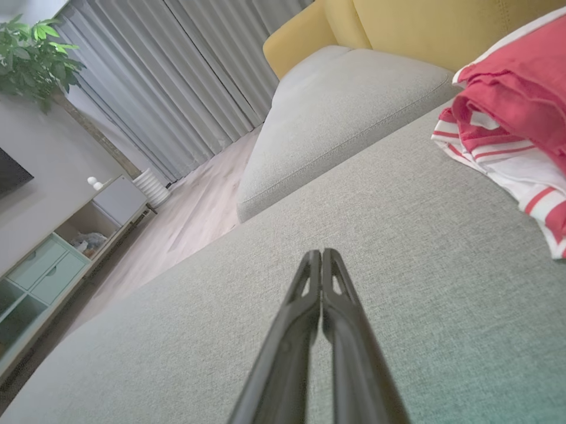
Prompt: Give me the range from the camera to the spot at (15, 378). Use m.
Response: roughly 1.78m

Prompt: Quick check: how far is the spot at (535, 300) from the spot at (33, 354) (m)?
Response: roughly 2.67m

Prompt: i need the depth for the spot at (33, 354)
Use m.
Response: roughly 1.94m

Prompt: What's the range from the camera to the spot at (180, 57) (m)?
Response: roughly 3.42m

